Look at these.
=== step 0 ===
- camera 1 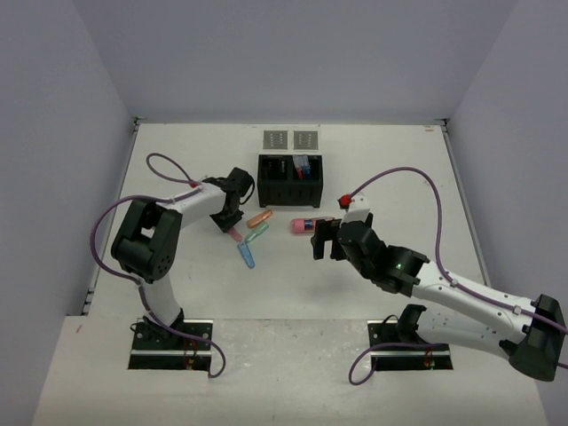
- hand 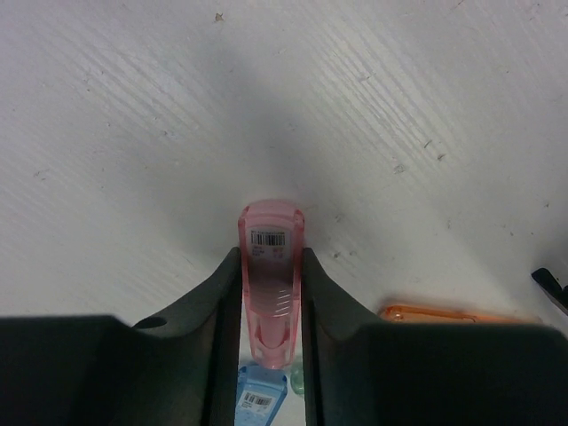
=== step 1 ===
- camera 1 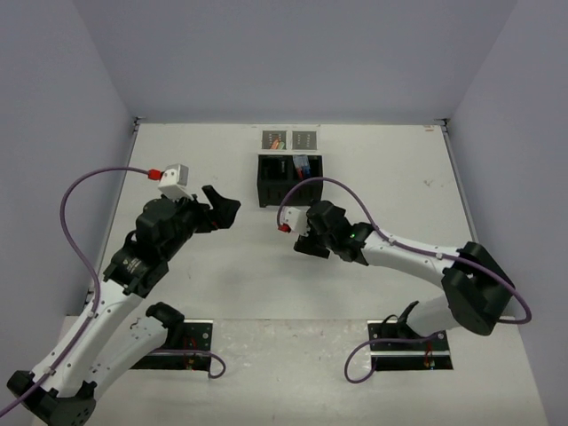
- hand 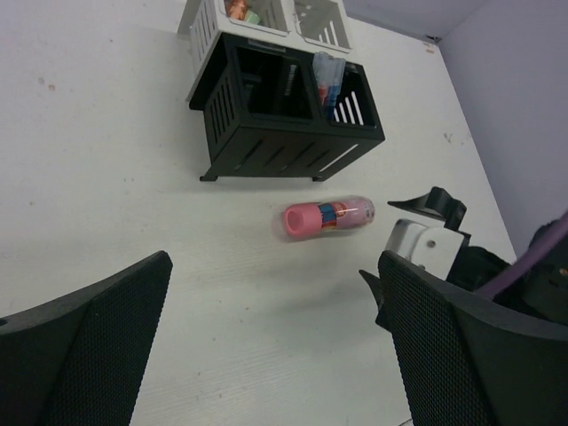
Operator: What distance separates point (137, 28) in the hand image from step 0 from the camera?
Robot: 11.5 cm.
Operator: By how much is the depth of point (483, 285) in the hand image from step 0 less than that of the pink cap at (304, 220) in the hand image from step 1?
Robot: 26.8 cm.
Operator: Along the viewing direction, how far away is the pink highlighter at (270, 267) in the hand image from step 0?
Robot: 13.9 cm.
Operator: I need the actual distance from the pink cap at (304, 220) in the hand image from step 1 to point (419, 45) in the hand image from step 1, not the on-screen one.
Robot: 61.0 cm.
